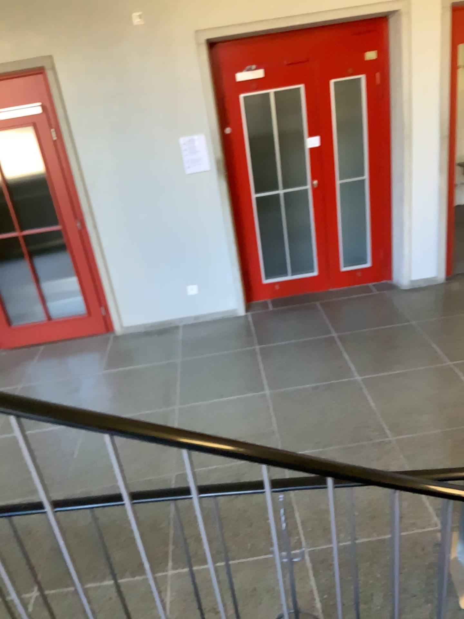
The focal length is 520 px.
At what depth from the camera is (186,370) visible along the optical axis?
13.9 ft

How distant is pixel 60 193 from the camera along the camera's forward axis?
4.55m

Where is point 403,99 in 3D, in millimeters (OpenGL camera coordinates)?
(1448, 1707, -4352)

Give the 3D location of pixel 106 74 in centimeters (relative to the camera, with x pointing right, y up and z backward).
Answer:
(-100, 182, -414)

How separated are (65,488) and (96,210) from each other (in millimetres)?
2428

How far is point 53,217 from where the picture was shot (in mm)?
4684

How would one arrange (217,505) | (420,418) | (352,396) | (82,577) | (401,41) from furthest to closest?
(401,41) → (352,396) → (420,418) → (217,505) → (82,577)

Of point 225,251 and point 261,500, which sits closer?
point 261,500

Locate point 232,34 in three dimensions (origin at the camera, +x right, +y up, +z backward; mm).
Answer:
(9, 2125, -4102)

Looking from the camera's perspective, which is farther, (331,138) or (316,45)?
(331,138)

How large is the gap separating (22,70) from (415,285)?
391 cm

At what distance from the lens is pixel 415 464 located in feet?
9.51

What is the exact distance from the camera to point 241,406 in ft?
12.0

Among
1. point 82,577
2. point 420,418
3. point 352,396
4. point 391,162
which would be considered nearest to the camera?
point 82,577

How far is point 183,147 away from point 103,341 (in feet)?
6.35

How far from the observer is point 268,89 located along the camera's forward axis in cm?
448

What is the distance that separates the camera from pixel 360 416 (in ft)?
11.2

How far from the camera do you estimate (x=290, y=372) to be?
13.1 feet

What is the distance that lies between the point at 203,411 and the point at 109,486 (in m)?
0.84

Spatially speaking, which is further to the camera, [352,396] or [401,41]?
[401,41]

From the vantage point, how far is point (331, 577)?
7.74 feet

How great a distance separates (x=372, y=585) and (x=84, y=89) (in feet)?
13.0

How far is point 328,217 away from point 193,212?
1291 mm
